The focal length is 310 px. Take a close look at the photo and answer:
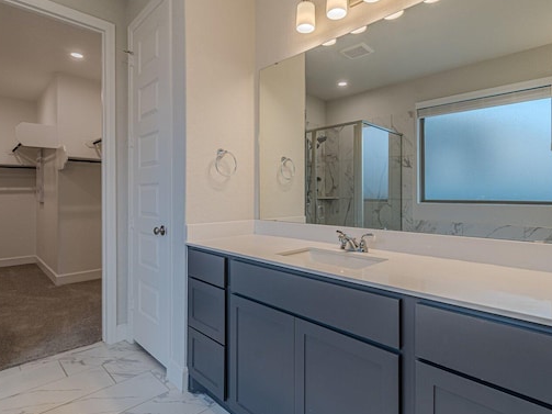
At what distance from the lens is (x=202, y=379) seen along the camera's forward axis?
1.74 meters

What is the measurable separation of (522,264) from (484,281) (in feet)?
1.05

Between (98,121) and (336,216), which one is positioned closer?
(336,216)

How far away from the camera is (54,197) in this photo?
13.4 ft

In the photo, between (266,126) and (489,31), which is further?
(266,126)

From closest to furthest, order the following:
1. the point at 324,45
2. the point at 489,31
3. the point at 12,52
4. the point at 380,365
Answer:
the point at 380,365
the point at 489,31
the point at 324,45
the point at 12,52

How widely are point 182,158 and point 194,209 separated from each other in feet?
1.00

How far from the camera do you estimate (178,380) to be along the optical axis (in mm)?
1917

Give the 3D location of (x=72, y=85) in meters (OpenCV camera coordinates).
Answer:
(-2.54, -1.53, 3.96)

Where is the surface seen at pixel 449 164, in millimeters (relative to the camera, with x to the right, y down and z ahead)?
(793, -197, 1408)

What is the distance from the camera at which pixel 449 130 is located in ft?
4.59

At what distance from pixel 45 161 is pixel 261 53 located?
3962mm

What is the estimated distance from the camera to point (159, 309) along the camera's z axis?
2.13 metres

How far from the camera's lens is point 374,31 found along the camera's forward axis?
1594mm

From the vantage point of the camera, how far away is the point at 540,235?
116cm

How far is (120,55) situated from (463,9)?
2.38 meters

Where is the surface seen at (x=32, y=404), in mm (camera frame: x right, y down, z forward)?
(-1327, 1075, 1769)

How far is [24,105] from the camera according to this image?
502 cm

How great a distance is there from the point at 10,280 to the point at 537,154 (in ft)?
17.8

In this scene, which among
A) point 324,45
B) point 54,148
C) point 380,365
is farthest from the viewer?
point 54,148

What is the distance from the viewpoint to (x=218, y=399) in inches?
64.7

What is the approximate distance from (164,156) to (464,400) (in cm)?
190

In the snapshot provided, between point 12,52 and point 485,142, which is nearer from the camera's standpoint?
point 485,142
